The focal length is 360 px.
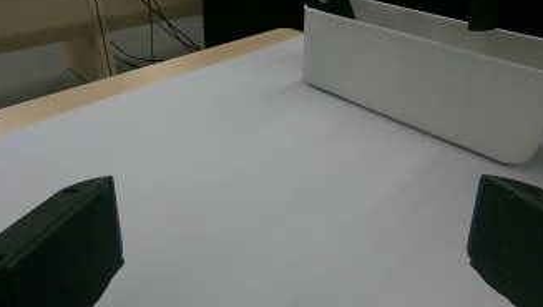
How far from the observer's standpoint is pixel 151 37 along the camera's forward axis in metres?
1.825

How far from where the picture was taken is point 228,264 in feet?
0.757

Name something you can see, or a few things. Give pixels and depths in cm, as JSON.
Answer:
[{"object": "bin", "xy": [447, 87], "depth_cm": 34.1}]

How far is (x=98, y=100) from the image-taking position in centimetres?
43.8

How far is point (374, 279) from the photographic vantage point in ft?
0.753

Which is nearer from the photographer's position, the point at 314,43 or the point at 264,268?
the point at 264,268

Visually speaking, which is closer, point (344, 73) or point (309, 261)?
point (309, 261)

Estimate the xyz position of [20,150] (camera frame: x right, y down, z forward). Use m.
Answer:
(-0.223, -0.003, 0.313)

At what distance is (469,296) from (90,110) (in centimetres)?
37.8

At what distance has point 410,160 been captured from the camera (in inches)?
13.59

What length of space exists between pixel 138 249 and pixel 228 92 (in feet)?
0.813

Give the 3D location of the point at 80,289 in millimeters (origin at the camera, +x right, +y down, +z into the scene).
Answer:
(-38, 27, 70)

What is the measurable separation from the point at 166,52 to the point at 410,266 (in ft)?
6.464

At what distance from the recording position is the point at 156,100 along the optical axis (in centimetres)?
40.9

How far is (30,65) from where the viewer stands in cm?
204.7

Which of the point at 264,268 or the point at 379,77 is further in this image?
the point at 379,77

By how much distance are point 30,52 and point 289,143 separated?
2.426 metres

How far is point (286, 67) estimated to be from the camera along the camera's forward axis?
0.518m
